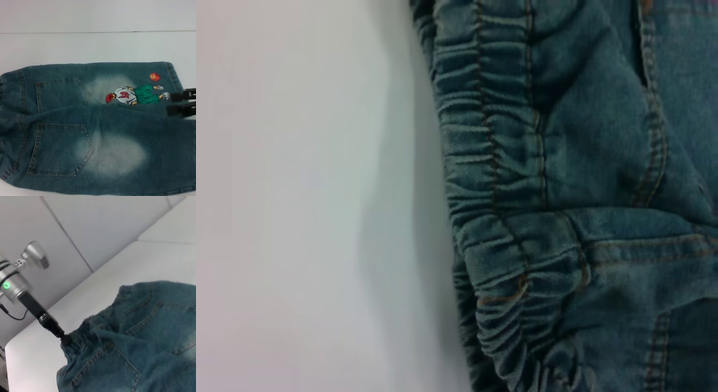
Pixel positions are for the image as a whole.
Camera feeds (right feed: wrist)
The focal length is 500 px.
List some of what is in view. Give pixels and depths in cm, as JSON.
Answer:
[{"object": "elastic waist", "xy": [499, 187], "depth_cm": 19.4}]

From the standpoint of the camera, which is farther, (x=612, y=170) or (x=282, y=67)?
(x=612, y=170)

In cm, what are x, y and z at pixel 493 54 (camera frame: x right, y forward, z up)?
(1.6, 19.5, 5.6)

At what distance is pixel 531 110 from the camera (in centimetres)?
20.0

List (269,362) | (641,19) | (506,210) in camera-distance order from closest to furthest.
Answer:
(269,362), (506,210), (641,19)

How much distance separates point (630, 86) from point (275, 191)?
5.91 inches

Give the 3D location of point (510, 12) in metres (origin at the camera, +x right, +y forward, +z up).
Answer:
(0.023, 0.194, 0.072)

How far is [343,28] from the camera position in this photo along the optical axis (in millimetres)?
183

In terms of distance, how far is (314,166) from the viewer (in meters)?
0.17

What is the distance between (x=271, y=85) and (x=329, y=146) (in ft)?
0.09

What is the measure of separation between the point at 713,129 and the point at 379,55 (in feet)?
0.63

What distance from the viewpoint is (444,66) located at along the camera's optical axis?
0.19 m

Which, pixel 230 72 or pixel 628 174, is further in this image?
pixel 628 174

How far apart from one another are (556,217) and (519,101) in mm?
49

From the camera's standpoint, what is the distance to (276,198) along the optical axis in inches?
6.57

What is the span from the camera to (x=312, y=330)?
0.556ft

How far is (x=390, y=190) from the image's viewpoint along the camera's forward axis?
187 mm

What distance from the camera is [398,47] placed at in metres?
0.19
